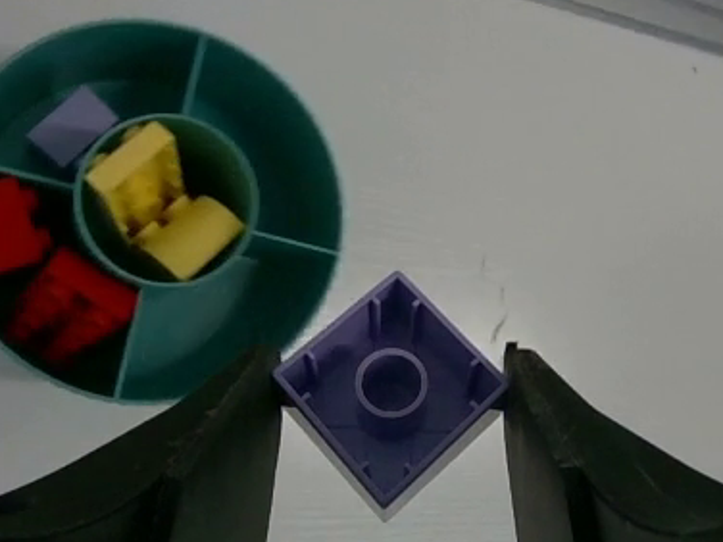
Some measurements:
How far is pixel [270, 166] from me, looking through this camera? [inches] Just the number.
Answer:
13.9
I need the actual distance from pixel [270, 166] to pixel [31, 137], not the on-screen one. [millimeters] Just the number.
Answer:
99
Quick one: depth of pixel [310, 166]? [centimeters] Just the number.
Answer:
33.3
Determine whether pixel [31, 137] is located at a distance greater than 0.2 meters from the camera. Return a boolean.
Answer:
True
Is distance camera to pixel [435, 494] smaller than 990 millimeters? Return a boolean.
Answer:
True
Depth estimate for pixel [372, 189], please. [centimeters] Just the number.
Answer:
43.1
